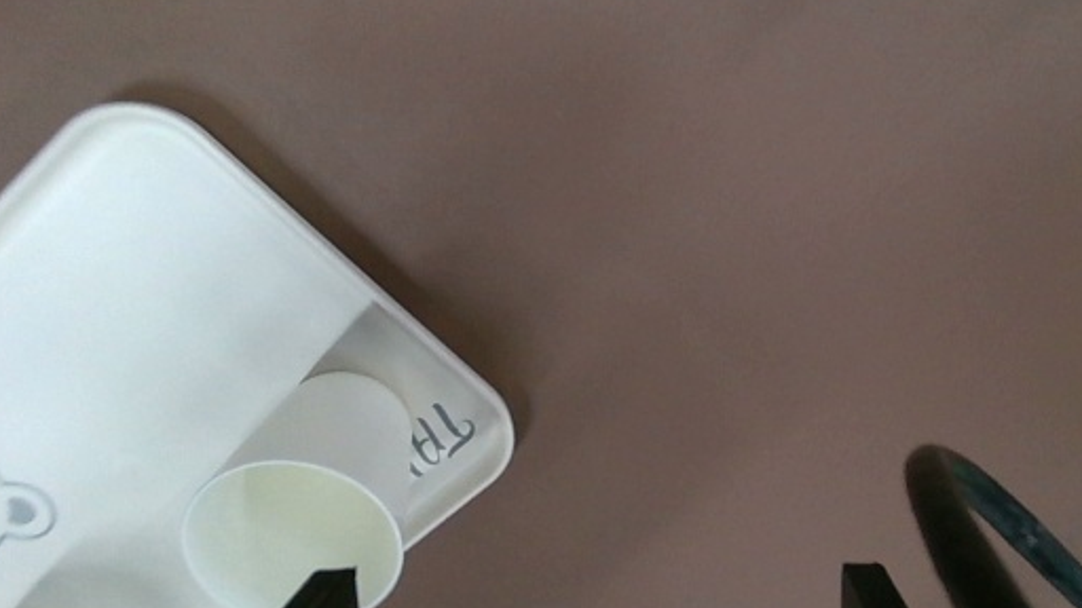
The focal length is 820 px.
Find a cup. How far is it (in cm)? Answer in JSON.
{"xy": [307, 497], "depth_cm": 31.1}
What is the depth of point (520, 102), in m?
0.325
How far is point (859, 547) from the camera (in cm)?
42.9
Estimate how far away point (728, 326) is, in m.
0.372
